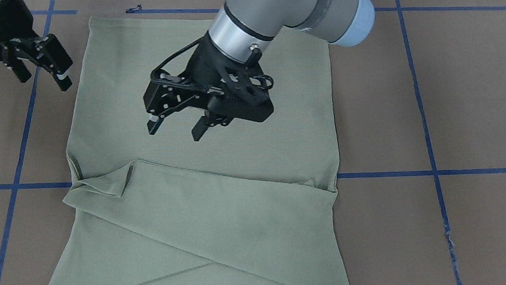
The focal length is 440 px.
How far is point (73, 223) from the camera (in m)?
0.781
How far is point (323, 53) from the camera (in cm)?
95.6
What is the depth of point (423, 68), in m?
0.963
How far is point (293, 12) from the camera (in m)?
0.511
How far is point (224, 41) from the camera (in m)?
0.531
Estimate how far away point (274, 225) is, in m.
0.783
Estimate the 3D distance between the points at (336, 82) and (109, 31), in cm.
50.7
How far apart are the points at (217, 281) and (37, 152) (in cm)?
42.5
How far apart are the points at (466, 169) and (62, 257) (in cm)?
76.6
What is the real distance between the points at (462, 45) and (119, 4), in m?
0.781
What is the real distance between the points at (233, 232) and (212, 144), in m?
0.177
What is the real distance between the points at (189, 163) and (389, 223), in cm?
39.3
